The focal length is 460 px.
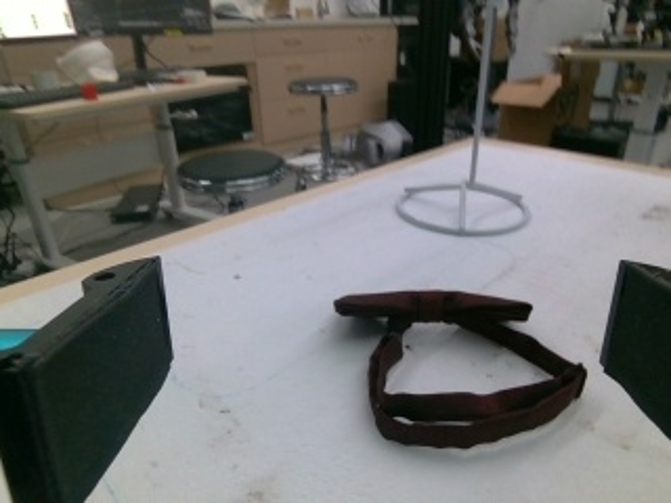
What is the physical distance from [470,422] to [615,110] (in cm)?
382.7

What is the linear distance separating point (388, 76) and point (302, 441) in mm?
3522

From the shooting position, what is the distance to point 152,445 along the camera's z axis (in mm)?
220

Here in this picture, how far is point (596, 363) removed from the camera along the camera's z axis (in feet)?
0.863

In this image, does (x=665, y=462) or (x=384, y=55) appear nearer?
(x=665, y=462)

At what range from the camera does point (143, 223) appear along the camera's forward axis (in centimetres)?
209.5

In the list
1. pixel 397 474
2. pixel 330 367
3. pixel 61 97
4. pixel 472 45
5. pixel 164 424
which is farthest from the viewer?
pixel 472 45

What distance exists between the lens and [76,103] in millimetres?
1251

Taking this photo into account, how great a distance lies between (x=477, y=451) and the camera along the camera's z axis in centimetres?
21.2

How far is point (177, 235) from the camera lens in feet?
1.603

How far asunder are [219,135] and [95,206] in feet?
2.848

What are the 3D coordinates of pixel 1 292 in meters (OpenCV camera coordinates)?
(-0.283, 0.035, 0.383)

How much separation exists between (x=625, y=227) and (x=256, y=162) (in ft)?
3.514

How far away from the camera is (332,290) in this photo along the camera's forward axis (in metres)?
0.344

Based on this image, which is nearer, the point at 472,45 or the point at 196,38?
the point at 196,38

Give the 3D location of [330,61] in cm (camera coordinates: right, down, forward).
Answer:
(-3.5, -127.7, 304.4)

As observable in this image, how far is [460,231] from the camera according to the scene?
0.423 m

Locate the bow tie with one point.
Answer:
(458, 363)
